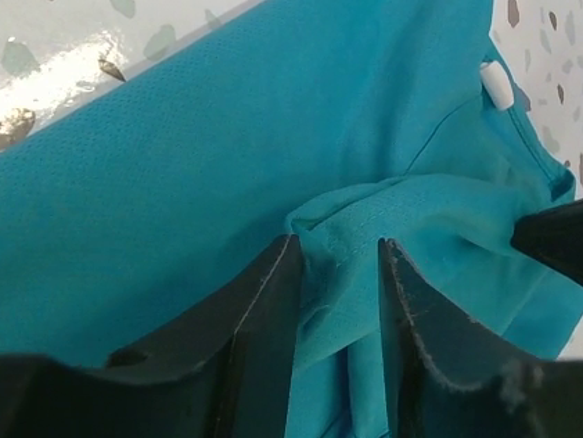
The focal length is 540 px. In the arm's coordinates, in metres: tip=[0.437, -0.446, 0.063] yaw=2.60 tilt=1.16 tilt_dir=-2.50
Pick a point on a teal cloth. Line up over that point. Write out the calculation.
Teal cloth: at (333, 118)
Going straight down, the gripper lands at: (253, 247)
Offset right in the picture ≈ 0.033 m
Offset up in the picture ≈ 0.049 m
Picture right, in the arm's axes = (cos(yaw), sin(yaw)) = (cos(2.60), sin(2.60)) = (-0.857, 0.516)
Picture up, in the arm's axes = (-sin(yaw), cos(yaw)) = (-0.516, -0.857)
Move = offset right × picture right + offset up × picture up = 0.033 × (-0.857, 0.516) + 0.049 × (-0.516, -0.857) = (-0.054, -0.025) m
Goal = tip + move = (0.437, -0.446) + (-0.054, -0.025) = (0.383, -0.471) m
Length of the move = √((-0.054)² + (-0.025)²) = 0.060 m
Lined up to begin with (within 0.02 m)? 0.060 ≥ 0.02, so no
